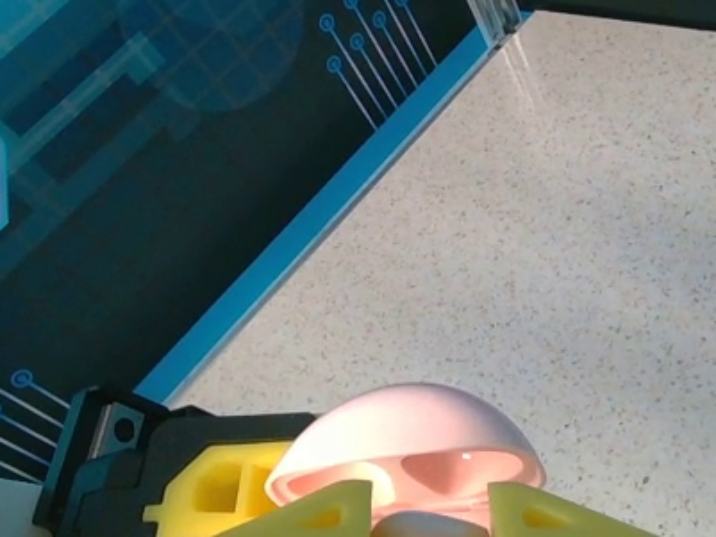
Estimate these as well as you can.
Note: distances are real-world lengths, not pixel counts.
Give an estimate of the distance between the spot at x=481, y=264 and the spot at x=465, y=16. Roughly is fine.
Roughly 38 centimetres.
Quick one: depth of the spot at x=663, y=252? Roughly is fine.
Roughly 51 centimetres.
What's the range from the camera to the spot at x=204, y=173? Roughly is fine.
Roughly 70 centimetres.
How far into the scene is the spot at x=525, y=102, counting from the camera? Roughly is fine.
Roughly 70 centimetres.
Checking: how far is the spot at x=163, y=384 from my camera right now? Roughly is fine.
Roughly 72 centimetres.
